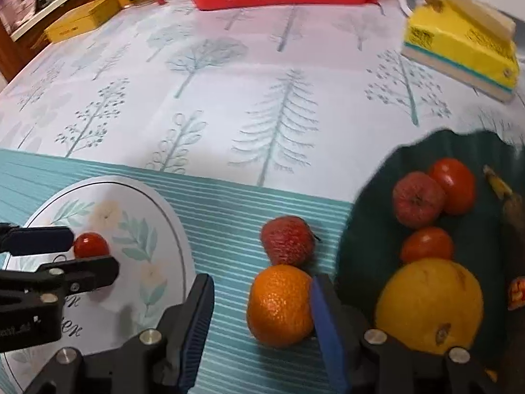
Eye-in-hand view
Compared with the orange at x=280, y=304, is the dark green scalloped plate at x=379, y=181 on the right or the left in the picture?
=> right
In terms of width, is the bumpy red fruit at x=287, y=241 larger than 3 in? (Y/N)
=> N
With the orange at x=280, y=304 as the fixed target, is the dark green scalloped plate at x=379, y=181 moved down or up in the image?
=> down
